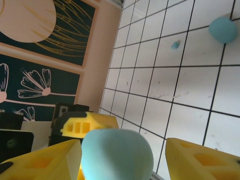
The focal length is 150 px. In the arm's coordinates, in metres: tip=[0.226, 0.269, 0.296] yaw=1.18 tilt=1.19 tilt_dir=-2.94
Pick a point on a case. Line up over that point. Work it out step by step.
Case: pixel (117, 155)
Going straight down, the gripper lands at: (123, 146)
Gap right in the picture ≈ -0.002 m
Gap up in the picture ≈ -0.006 m
Picture right, in the arm's axes = (cos(yaw), sin(yaw)) = (cos(1.18), sin(1.18)) = (0.381, 0.925)
Picture up, in the arm's axes = (-sin(yaw), cos(yaw)) = (-0.925, 0.381)
Move = gap right × picture right + gap up × picture up = -0.002 × (0.381, 0.925) + (-0.006) × (-0.925, 0.381) = (0.005, -0.004) m
Goal = tip + move = (0.226, 0.269) + (0.005, -0.004) = (0.231, 0.265) m
Length of the move = √(0.005² + (-0.004)²) = 0.006 m
Already lined up (within 0.02 m)? 0.006 < 0.02, so yes
